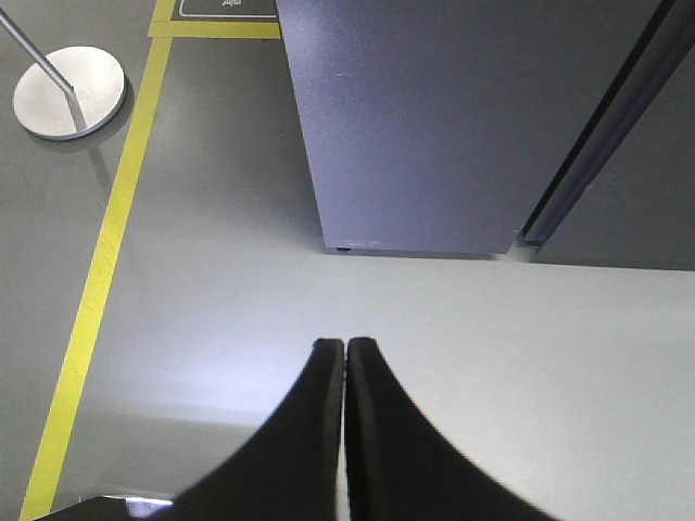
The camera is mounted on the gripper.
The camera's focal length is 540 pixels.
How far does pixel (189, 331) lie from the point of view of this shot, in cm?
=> 114.7cm
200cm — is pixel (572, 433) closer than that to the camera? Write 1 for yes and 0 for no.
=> 1
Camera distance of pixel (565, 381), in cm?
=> 106.0cm
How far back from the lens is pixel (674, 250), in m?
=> 1.020m
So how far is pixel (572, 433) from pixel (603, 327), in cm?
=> 22.7cm
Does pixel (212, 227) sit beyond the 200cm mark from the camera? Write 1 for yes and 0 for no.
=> 0
